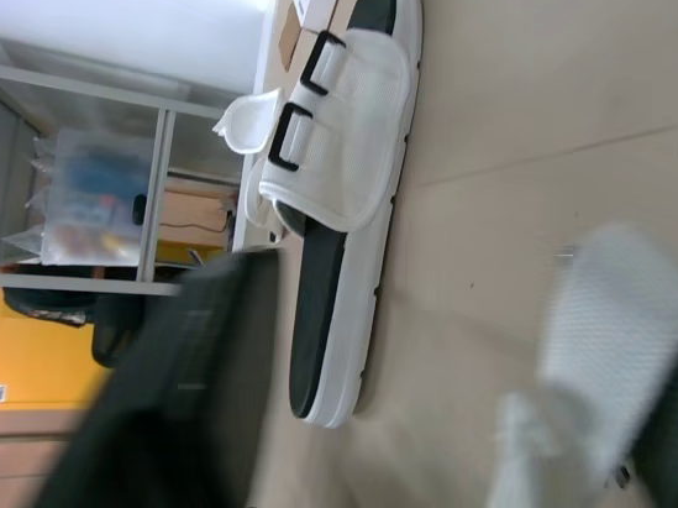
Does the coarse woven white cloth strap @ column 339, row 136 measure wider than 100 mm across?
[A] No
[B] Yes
[A] No
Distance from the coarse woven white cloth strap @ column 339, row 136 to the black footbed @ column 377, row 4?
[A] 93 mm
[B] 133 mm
[A] 93 mm
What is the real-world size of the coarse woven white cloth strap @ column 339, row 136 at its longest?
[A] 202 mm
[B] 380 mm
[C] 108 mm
[C] 108 mm
